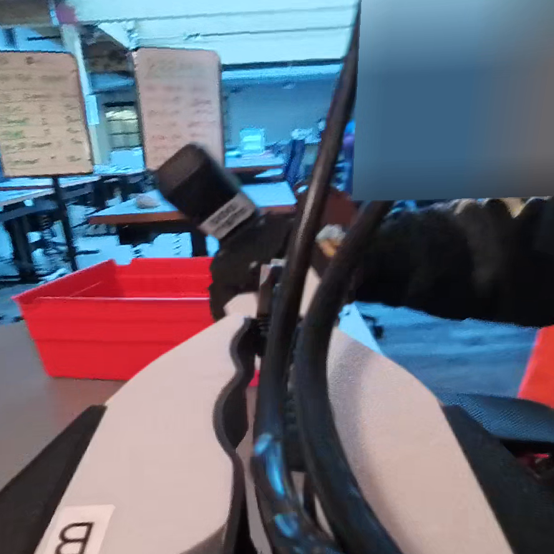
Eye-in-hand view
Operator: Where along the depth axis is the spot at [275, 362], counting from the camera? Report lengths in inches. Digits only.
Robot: 4
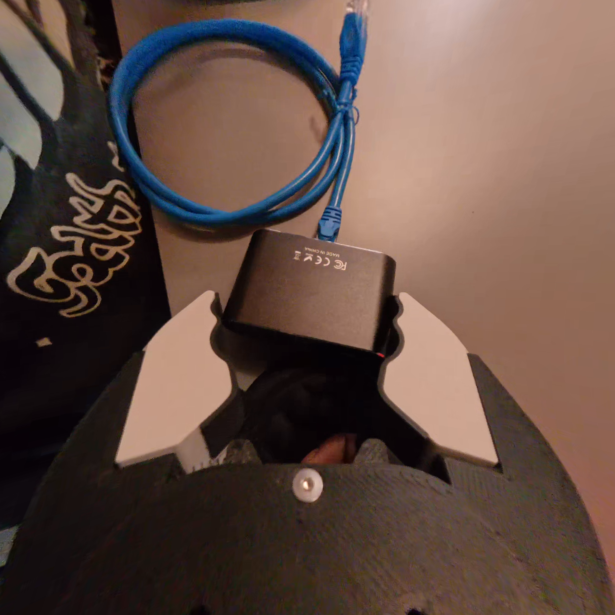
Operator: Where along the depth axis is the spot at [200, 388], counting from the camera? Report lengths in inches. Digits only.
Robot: 3
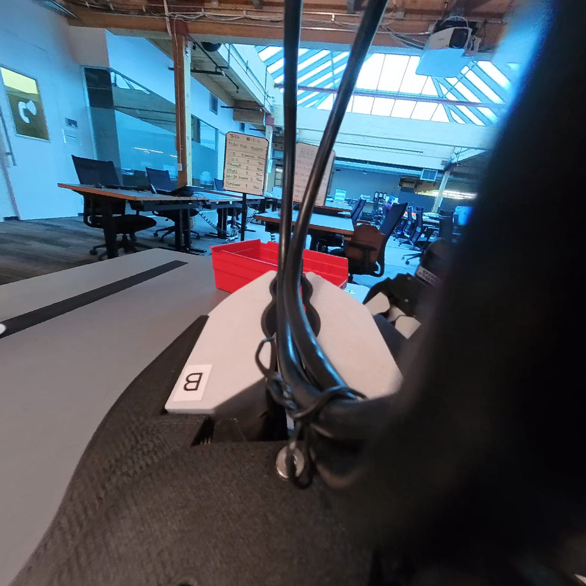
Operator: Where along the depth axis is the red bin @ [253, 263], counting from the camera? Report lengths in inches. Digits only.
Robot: 21
